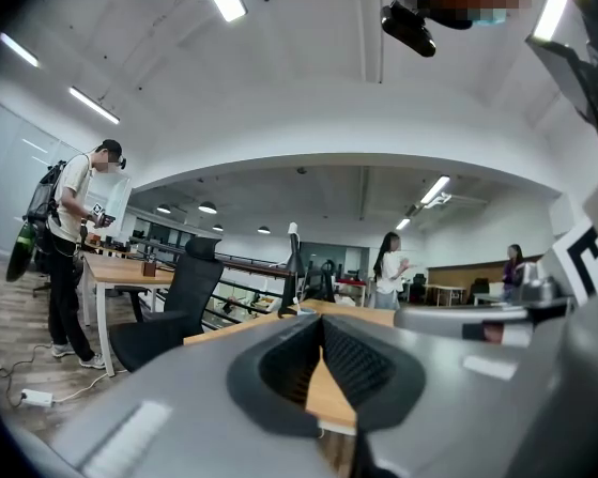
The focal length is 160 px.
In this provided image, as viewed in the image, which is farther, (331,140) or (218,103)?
(218,103)

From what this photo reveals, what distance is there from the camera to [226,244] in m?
6.538

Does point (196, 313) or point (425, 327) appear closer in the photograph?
point (425, 327)

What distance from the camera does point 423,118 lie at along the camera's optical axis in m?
1.169

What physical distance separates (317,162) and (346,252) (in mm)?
4686

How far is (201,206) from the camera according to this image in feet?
13.670

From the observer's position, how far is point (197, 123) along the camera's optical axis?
246.1 centimetres

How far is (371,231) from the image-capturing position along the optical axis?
548.8 centimetres

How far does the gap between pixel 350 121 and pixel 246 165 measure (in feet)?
4.320

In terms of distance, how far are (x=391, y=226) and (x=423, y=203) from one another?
7.467ft

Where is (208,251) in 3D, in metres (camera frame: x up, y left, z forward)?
(-0.093, 0.644, 1.077)

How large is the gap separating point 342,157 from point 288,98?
1329mm

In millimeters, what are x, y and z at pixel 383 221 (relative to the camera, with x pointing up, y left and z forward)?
(623, -3103, 5420)

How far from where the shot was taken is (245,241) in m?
6.383

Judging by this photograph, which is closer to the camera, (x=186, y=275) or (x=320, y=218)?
(x=186, y=275)

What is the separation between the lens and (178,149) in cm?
254.1

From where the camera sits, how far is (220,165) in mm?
1918

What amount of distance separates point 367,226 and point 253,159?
16.166 ft

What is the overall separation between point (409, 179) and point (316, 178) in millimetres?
2395

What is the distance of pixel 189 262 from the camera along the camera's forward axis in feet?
3.719

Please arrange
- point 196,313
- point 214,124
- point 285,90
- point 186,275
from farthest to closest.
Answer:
point 214,124 → point 285,90 → point 186,275 → point 196,313

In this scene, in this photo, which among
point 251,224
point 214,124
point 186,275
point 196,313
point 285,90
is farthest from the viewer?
point 251,224

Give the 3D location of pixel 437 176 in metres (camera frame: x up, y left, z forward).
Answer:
(1.428, -3.150, 2.787)
